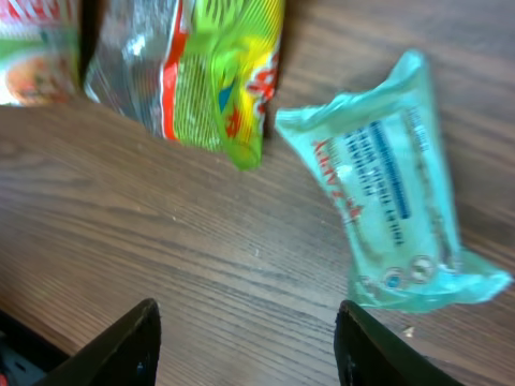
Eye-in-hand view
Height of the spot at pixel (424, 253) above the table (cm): 3.8
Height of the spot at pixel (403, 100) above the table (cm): 3.1
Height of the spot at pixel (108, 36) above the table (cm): 5.6
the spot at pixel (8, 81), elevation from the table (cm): 6.1
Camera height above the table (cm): 21.0
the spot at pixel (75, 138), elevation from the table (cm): 0.0
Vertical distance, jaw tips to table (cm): 13.5
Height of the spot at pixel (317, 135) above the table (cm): 3.3
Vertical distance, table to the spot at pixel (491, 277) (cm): 3.0
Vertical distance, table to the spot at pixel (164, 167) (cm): 0.0
